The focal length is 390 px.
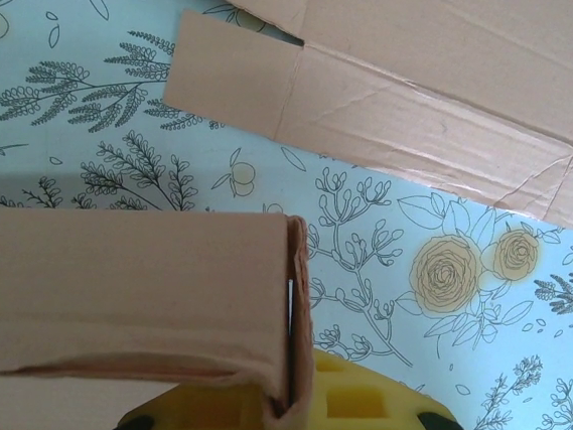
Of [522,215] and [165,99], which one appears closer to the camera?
[165,99]

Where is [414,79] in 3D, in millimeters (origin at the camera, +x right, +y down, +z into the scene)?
(52, -55, 161)

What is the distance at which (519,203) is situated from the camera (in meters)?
0.19

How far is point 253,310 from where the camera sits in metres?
0.07

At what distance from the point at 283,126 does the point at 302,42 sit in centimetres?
3.2

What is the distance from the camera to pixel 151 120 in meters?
0.15

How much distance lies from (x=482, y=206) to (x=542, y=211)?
0.03 metres

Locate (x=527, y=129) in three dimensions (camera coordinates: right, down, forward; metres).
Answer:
(0.110, -0.039, 0.181)

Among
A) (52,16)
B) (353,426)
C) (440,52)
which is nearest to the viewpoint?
(353,426)

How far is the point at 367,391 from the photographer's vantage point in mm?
70

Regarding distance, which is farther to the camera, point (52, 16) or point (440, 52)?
point (440, 52)

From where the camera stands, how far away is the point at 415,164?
0.574ft

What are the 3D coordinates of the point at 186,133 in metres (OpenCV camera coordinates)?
(-0.039, -0.032, 0.152)

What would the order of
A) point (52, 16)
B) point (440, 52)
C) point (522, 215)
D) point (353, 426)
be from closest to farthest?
point (353, 426) < point (52, 16) < point (440, 52) < point (522, 215)

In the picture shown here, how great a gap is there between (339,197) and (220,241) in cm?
10.4

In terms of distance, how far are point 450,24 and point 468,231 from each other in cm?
9.2

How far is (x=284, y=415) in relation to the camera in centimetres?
6.2

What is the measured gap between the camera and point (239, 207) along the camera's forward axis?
0.523 ft

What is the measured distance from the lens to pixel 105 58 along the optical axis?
142 millimetres

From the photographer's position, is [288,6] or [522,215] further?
[522,215]

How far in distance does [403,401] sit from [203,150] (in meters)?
0.12

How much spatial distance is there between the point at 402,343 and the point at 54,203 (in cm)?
16.0

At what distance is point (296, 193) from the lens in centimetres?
16.5
